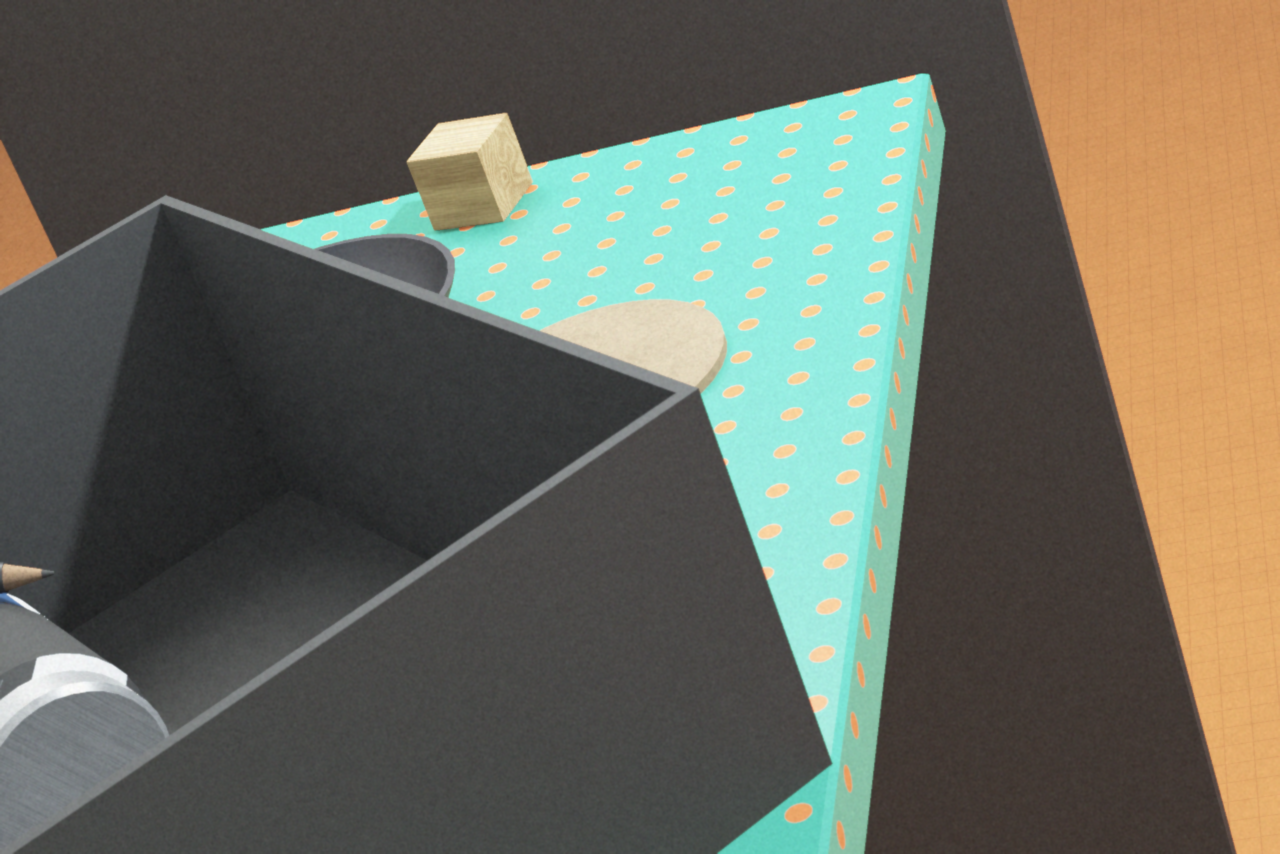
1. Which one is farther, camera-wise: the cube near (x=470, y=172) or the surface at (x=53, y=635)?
the cube near (x=470, y=172)
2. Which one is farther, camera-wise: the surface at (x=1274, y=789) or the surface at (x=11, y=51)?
the surface at (x=1274, y=789)
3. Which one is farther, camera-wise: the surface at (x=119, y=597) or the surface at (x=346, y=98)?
the surface at (x=346, y=98)
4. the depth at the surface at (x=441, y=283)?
100.1 cm
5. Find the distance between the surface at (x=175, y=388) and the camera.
89.3 cm
